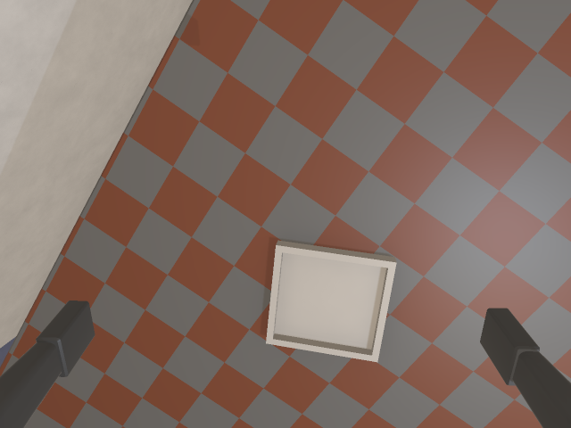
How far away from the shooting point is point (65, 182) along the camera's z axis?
1.005 m

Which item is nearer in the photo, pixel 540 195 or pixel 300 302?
pixel 540 195

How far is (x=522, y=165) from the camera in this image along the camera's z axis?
321 mm

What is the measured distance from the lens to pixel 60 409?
0.449m

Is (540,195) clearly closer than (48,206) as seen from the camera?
Yes

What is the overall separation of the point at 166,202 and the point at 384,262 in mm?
190

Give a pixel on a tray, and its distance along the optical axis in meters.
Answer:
(329,300), 0.369 meters

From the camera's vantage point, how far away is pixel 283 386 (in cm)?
40.3

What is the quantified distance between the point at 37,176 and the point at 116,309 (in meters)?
0.608

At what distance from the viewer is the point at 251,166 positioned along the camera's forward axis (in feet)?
1.147

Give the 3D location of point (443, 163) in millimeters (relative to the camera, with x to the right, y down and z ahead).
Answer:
(121, -39, 329)

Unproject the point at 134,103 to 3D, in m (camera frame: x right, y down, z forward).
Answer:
(-0.380, -0.277, 1.078)

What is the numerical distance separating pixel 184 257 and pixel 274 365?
13.1 cm

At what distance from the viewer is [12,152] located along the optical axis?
753 mm

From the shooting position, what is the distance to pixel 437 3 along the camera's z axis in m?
0.300

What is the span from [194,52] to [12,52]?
0.434m

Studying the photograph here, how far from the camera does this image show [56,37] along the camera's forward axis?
671 millimetres
